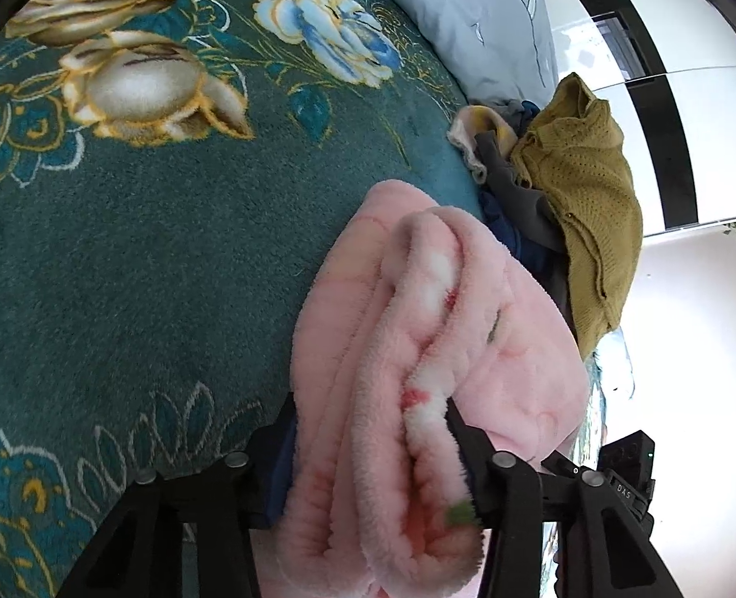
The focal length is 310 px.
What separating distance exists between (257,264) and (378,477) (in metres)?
0.101

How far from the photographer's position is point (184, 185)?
115 millimetres

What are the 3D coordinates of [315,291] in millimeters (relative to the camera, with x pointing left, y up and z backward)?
(22, 3, -133)

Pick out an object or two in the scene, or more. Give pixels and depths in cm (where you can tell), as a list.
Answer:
- mustard knit sweater (592, 184): 33.1 cm
- teal floral bedspread (138, 286): 9.5 cm
- folded pink fleece garment (419, 378): 9.6 cm
- pale blue pillow (475, 25)

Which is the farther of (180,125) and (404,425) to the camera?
(180,125)

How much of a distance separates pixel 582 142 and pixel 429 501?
0.421 metres

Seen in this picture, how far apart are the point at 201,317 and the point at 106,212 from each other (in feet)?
0.202

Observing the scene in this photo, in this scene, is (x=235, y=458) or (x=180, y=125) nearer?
(x=235, y=458)

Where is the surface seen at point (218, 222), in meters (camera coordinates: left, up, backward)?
(0.065, 0.035, -0.124)

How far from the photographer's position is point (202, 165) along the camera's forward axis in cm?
12.3

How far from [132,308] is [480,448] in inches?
5.05

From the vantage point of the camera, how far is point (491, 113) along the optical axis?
33.2 cm

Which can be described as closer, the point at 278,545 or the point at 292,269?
the point at 278,545

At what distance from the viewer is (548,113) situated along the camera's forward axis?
0.351 meters

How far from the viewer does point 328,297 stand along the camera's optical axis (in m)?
0.128

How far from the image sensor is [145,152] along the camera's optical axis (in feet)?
0.337

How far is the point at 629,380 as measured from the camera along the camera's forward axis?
0.847 m

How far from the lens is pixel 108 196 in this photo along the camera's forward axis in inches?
3.54
